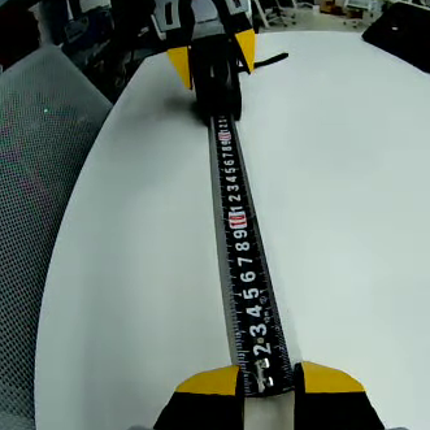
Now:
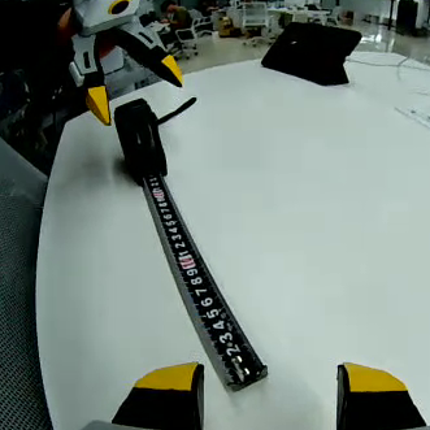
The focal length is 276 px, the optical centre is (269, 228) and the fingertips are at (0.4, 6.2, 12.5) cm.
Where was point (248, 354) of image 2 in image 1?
[280, 360]
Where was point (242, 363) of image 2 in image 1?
[268, 369]
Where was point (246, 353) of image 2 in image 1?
[277, 358]
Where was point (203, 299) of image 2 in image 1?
[244, 272]
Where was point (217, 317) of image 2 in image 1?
[255, 300]
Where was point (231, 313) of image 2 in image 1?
[274, 299]
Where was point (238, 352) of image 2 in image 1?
[267, 354]
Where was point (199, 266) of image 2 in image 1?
[250, 229]
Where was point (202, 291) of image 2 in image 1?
[245, 261]
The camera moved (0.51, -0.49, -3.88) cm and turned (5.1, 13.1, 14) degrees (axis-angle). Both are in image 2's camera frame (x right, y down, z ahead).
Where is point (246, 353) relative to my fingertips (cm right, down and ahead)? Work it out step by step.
Match in image 1: (277, 358)
Lens distortion: too large to triangulate
Estimated depth ≈ 15.5 cm
Right of the camera ≈ -1.4 cm
Down from the camera ≈ 7.6 cm
From the fingertips = (right, down, depth) − fingertips = (-1.4, 7.6, 15.5) − (0.4, 6.2, 12.5) = (-1.8, 1.4, 3.0) cm
Between the fingers? no
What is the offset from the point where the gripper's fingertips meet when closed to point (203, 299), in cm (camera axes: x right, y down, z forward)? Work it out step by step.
Match in image 1: (244, 272)
Lens distortion: too large to triangulate
Estimated depth ≈ 18.2 cm
Right of the camera ≈ -4.6 cm
Down from the camera ≈ 4.9 cm
From the fingertips = (right, down, depth) − fingertips = (-4.6, 4.9, 18.2) − (0.4, 6.2, 12.5) = (-5.0, -1.3, 5.7) cm
Between the fingers? no
